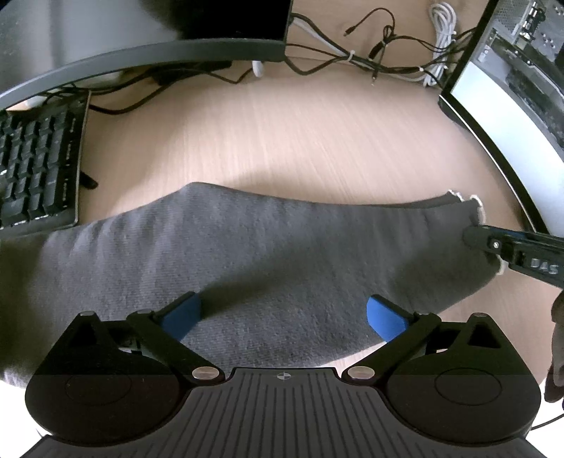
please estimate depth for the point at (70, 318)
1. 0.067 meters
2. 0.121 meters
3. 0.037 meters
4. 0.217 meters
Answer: 2
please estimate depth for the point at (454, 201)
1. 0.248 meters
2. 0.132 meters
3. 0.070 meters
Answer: 1
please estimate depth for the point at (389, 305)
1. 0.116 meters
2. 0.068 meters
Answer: 1
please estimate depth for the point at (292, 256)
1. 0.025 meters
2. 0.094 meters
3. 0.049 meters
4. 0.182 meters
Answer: 4
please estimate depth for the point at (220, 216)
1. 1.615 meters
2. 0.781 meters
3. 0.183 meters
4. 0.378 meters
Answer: 3
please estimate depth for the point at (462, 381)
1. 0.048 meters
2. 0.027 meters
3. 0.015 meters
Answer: 1
